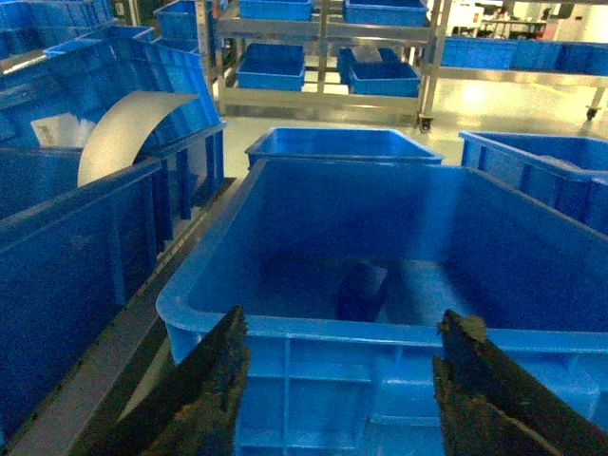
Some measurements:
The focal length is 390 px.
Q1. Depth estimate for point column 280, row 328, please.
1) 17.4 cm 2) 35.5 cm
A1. 1

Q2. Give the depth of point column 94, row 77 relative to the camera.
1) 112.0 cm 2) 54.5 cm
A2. 2

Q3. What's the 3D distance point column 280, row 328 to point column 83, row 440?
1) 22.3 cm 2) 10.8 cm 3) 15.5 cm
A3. 1

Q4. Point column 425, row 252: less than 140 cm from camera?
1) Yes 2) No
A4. 1

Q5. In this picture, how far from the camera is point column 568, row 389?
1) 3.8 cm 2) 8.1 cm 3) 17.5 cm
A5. 3

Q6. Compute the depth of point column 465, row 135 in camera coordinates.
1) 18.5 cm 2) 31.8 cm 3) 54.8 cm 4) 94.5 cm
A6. 4

